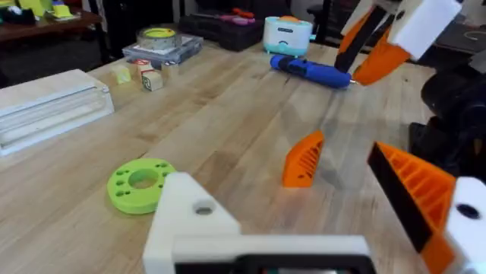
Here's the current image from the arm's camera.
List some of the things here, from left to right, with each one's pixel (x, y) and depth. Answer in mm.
yellow cube: [122, 74], 607 mm
green plastic ring: [127, 199], 336 mm
wooden letter block: [143, 66], 618 mm
tape roll: [150, 38], 684 mm
wooden letter block: [151, 81], 580 mm
clear plastic case: [188, 46], 739 mm
black tool case: [230, 36], 791 mm
toy toaster: [285, 35], 770 mm
orange plastic wedge: [301, 162], 365 mm
blue electric screwdriver: [328, 75], 648 mm

